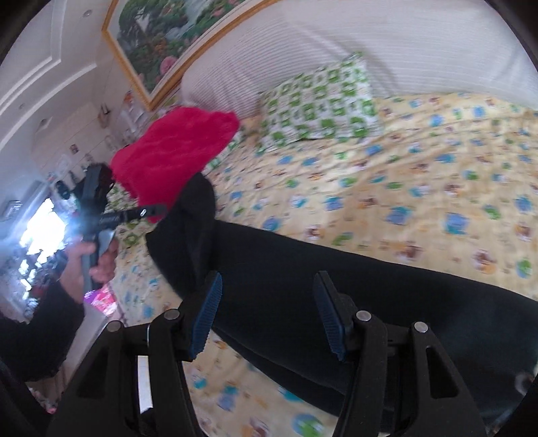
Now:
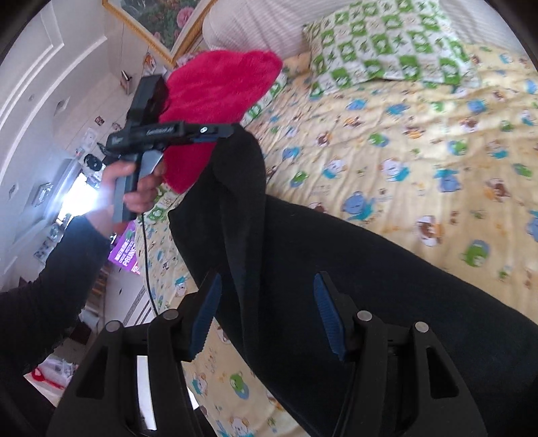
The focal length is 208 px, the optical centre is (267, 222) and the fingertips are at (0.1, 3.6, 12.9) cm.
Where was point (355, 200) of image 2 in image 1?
[270, 221]
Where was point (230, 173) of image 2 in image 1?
[194, 206]
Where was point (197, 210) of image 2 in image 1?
[169, 232]
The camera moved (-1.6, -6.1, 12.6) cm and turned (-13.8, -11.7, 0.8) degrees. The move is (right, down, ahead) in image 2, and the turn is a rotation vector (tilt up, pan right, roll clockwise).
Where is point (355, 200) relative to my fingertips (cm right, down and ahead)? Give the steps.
Same point in image 1: (270, 221)
Lens distortion: too large to triangulate
Depth: about 19.6 cm
Right of the camera: about 9.0 cm
Down from the camera: about -2.2 cm
From the fingertips = (right, down, depth) - fingertips = (9.0, -2.2, 19.6) - (0.1, 3.6, 12.9) = (8.9, -5.8, 6.7) cm
Between the fingers? no
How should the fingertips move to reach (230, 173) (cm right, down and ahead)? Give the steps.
Same point in image 1: (194, 206)
Lens distortion: small
Corrected for the turn = (194, 206) rotated by (13.8, 11.7, -0.8) degrees = (236, 156)
Disparity in y = 156 - 173 = -17 px
Pixels from centre = 156 - 222 = -66 px
Depth = (focal length * move down - pixels from centre * move ahead) / disparity = (208 * (-6.1) - (-66) * 12.6) / (-17) = (-1268.8 - (-831.6)) / (-17) = -437.2 / (-17) = 25.7 cm
Right of the camera: about -4.7 cm
Down from the camera: about -6.3 cm
From the fingertips = (right, down, depth) - fingertips = (-4.7, -6.3, 25.7) - (0.1, 3.6, 12.9) = (-4.8, -9.9, 12.8) cm
Between the fingers? no
